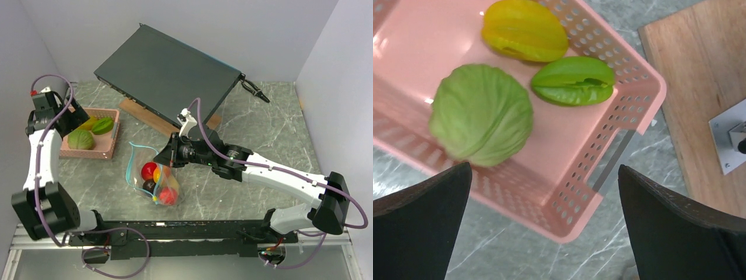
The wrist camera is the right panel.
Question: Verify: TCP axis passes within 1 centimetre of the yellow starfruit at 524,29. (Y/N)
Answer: N.

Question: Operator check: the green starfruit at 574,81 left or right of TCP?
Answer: Right.

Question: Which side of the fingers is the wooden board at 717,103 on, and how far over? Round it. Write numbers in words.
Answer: Right twenty-six centimetres.

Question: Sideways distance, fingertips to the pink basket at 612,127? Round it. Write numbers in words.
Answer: Right eight centimetres.

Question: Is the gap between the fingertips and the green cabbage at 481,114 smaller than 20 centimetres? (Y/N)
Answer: Y.

